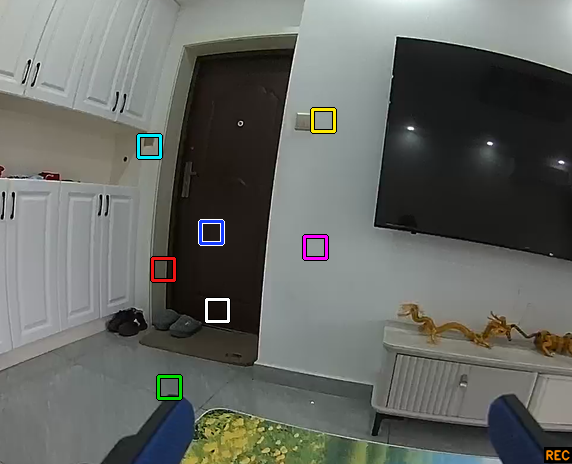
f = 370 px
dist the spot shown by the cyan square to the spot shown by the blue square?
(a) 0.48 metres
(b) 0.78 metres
b
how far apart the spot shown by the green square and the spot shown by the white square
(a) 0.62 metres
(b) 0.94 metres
b
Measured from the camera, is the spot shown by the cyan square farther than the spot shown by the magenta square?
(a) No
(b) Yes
b
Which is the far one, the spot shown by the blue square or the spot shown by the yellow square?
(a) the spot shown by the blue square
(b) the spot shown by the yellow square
a
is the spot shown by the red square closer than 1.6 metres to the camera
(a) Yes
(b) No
b
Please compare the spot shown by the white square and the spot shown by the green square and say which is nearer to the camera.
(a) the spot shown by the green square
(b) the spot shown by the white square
a
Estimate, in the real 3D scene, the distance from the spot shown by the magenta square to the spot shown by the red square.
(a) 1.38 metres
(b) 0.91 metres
a
